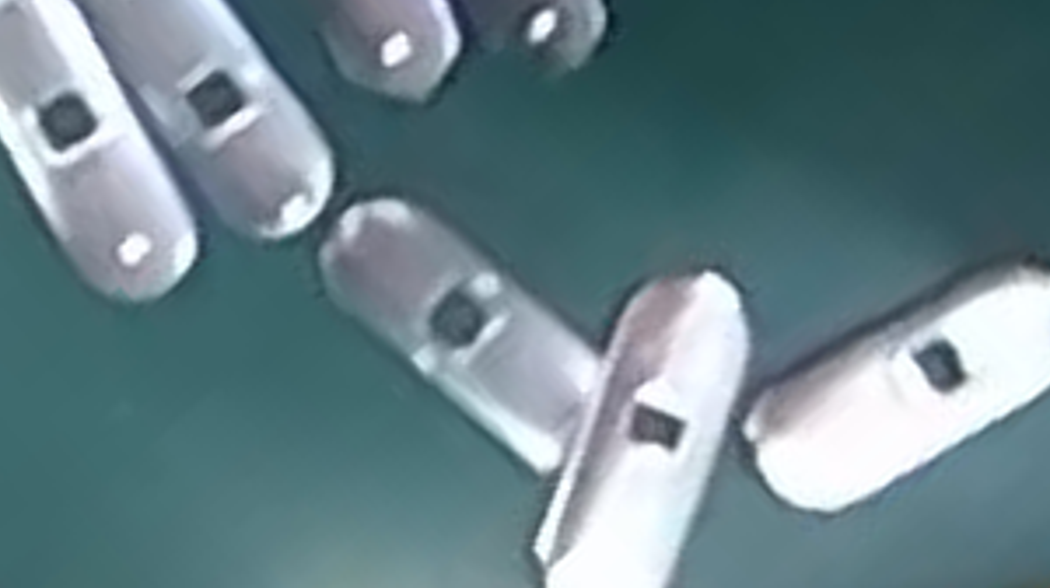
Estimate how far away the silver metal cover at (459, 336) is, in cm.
38.4
